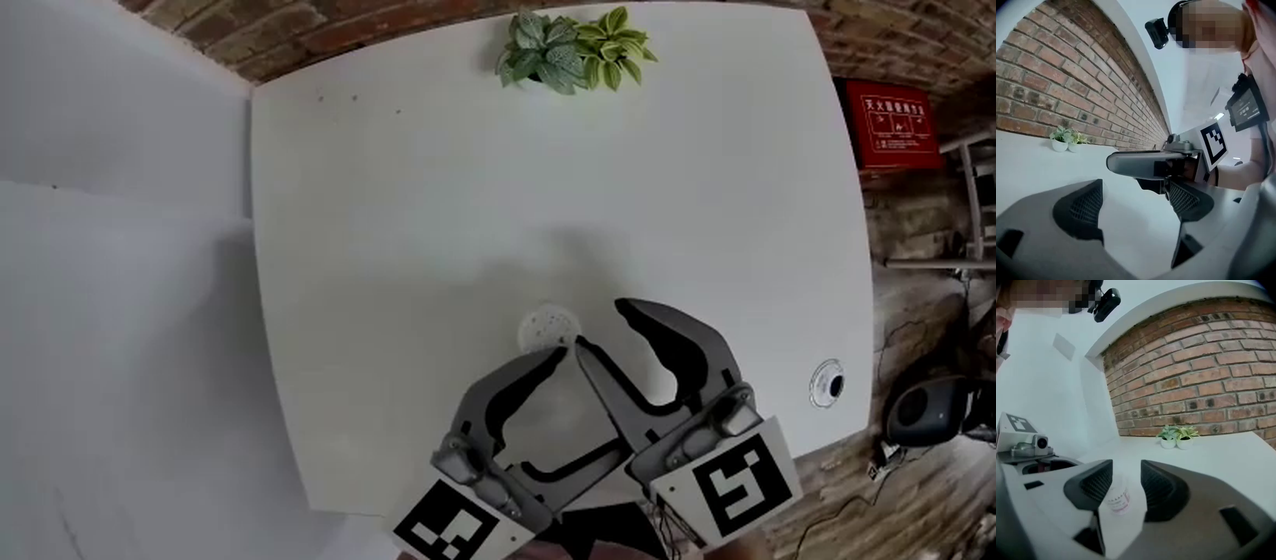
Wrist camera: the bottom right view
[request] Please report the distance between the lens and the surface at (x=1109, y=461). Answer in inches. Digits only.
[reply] 3.9
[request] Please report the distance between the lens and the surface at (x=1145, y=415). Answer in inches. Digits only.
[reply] 18.8
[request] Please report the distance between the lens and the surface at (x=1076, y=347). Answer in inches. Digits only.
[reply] 15.3
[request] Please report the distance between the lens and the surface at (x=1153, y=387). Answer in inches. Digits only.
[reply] 16.4
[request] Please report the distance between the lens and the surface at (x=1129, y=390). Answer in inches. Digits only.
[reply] 19.5
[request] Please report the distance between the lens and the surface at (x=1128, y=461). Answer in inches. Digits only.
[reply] 11.8
